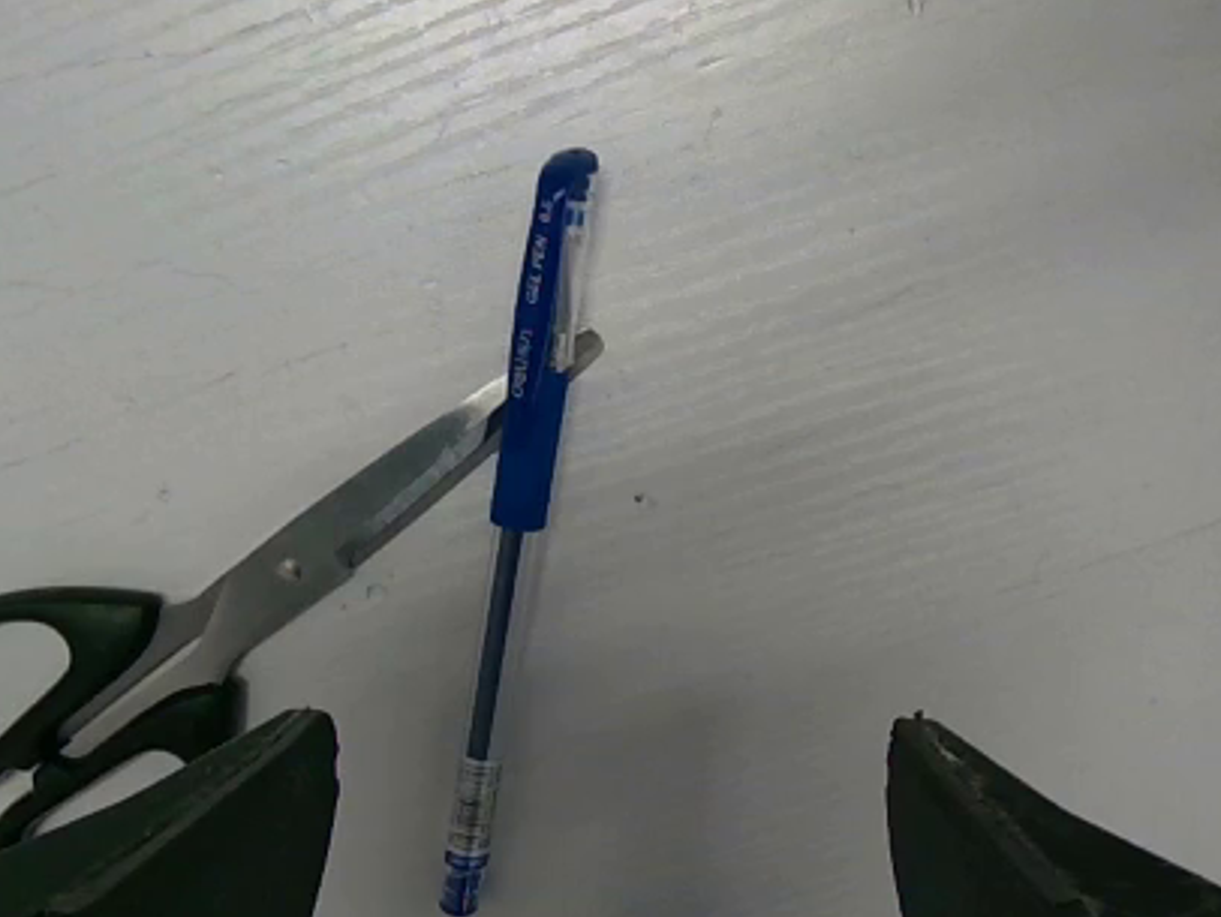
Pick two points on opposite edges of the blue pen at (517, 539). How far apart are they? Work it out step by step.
Real size: about 14.8 cm
Opposite edges: (468, 914), (568, 151)
Apparent size = sqrt((568 - 468)^2 + (914 - 151)^2) = 770 px
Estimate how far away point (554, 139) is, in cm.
20.3
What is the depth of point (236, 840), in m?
0.116
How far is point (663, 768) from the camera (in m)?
0.241
